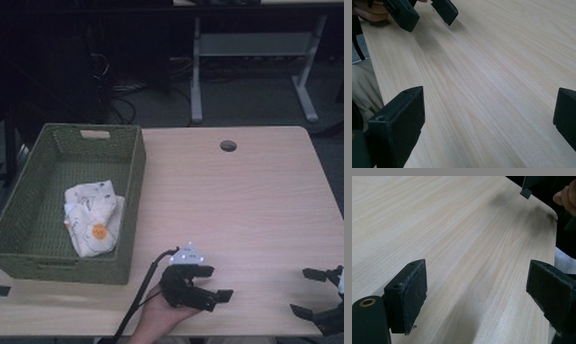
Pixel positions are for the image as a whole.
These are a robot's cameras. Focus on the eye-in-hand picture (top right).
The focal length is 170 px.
estimated depth of the point at column 519, row 157 ... 5.0 in
the point at column 543, row 122 camera range ... 5.7 in
the point at column 397, row 82 distance from viewpoint ... 7.5 in
